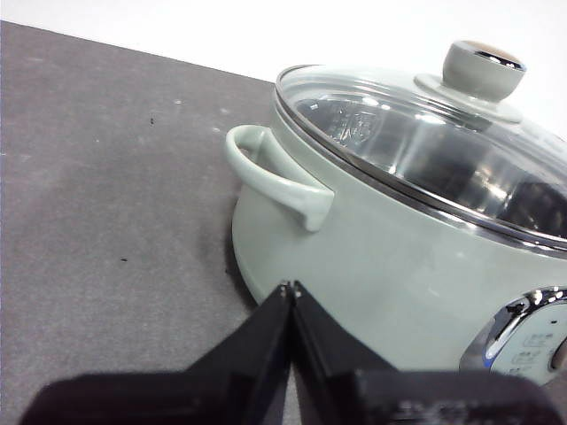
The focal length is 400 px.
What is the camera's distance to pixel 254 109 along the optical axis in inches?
24.04

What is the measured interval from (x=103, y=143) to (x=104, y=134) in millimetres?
23

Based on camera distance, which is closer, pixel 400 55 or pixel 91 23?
pixel 91 23

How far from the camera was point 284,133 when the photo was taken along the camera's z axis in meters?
0.228

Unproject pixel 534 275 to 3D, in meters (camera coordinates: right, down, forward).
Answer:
(0.112, 0.029, 0.186)

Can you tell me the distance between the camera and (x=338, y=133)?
327 mm

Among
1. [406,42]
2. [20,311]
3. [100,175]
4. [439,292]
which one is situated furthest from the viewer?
[406,42]

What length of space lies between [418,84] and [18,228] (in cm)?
29.1

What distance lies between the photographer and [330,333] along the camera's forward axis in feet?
0.308

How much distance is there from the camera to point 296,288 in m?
0.123

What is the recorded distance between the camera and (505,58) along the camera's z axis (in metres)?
0.236

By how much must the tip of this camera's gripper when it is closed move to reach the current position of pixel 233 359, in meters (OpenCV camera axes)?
(-0.011, 0.003, -0.050)

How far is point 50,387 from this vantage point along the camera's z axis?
56 mm

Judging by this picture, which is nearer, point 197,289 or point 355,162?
point 355,162

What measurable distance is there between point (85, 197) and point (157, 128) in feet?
0.530

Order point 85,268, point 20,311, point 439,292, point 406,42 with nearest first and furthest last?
point 439,292 < point 20,311 < point 85,268 < point 406,42

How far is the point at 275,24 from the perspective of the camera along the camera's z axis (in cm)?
71.7

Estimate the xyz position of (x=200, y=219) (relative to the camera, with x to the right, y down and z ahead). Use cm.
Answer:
(-7.8, 0.5, 35.2)

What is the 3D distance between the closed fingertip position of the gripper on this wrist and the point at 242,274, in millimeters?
151

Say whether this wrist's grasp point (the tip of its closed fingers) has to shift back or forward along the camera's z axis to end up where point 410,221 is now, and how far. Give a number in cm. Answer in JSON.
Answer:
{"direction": "forward", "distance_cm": 5.2}

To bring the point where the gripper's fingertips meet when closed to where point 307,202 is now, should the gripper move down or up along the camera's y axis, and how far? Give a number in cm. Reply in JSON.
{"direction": "up", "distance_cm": 3.2}

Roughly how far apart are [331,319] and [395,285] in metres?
0.104

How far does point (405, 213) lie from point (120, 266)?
20.1 cm

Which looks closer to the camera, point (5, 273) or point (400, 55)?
point (5, 273)

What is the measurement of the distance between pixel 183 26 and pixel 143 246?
0.520 m

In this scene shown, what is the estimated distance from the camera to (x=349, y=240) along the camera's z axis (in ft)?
0.668

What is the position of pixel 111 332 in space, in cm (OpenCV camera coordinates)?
(-10.6, 7.1, 24.0)
